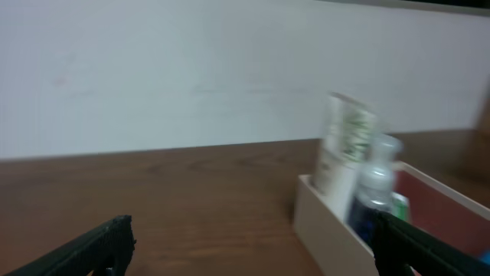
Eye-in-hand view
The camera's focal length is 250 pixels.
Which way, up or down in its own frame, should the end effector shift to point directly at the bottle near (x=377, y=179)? down
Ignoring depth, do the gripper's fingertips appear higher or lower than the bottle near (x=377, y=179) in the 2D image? lower
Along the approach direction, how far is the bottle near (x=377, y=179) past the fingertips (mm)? 176mm
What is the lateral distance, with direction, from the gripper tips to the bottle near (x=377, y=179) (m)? right: 0.156m
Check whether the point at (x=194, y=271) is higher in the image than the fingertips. no
